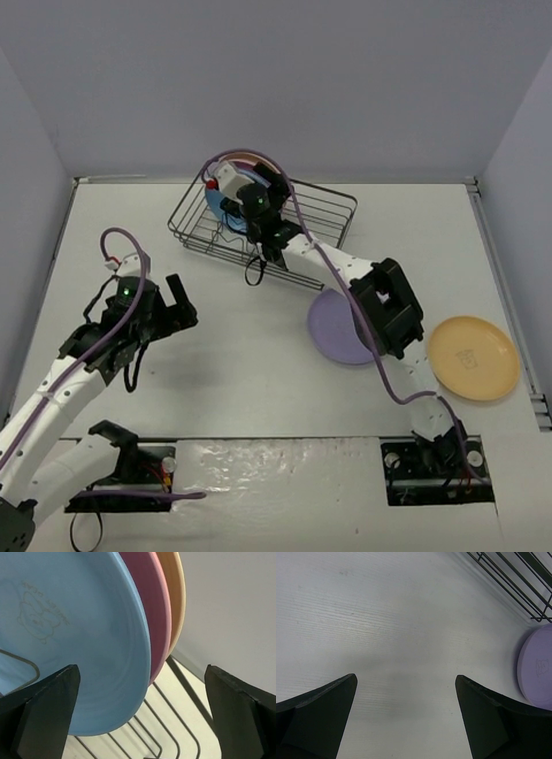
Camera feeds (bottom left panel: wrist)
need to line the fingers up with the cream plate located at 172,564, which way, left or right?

Right

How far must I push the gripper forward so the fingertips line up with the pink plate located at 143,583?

Approximately 2.5 cm

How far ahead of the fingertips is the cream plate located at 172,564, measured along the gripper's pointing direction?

Approximately 4.8 cm

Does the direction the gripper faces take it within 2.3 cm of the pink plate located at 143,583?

No

